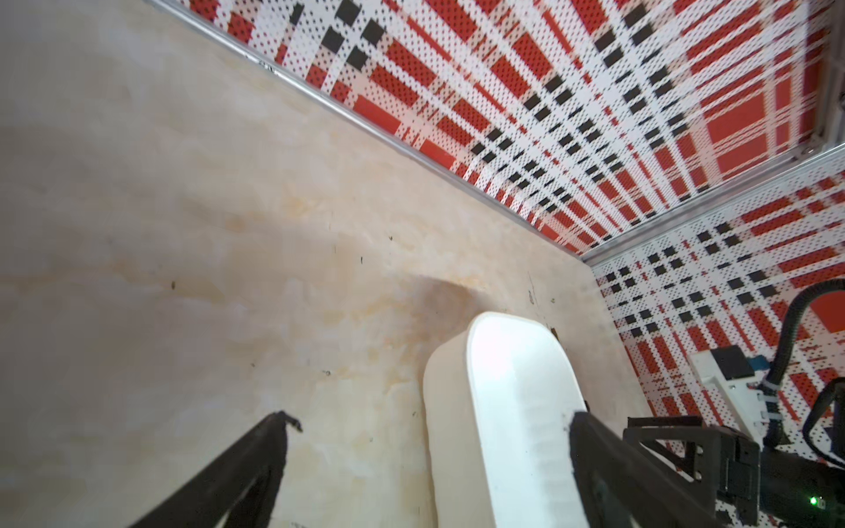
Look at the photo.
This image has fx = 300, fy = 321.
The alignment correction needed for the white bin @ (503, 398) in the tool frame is 0.08 metres to the right and 0.17 metres down.
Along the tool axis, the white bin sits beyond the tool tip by 0.15 metres.
